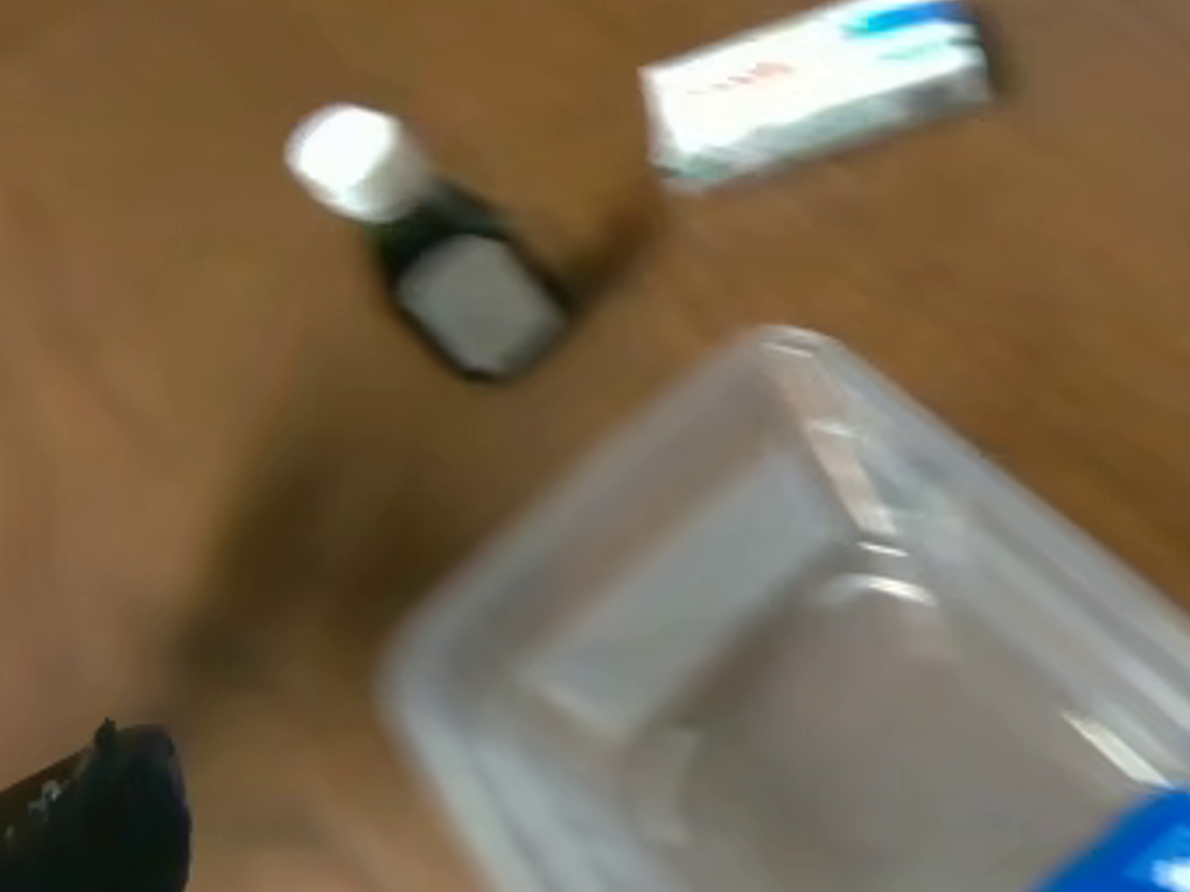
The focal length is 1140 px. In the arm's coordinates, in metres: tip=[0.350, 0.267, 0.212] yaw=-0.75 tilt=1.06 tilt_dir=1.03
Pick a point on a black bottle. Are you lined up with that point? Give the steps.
Black bottle: pixel (481, 299)
Going straight down, the gripper lands: below the image
Gap right in the image ≈ -0.162 m
Gap up in the image ≈ 0.234 m
Image right, in the arm's axes = (cos(yaw), sin(yaw)) = (cos(-0.75), sin(-0.75)) = (0.732, -0.682)
Image up, in the arm's axes = (-sin(yaw), cos(yaw)) = (0.682, 0.732)
Move = gap right × image right + gap up × image up = -0.162 × (0.732, -0.682) + 0.234 × (0.682, 0.732) = (0.041, 0.282) m
Goal = tip + move = (0.350, 0.267) + (0.041, 0.282) = (0.391, 0.549) m
Distance to move = √(0.041² + 0.282²) = 0.285 m
Lined up (within 0.02 m)? 0.285 ≥ 0.02, so no
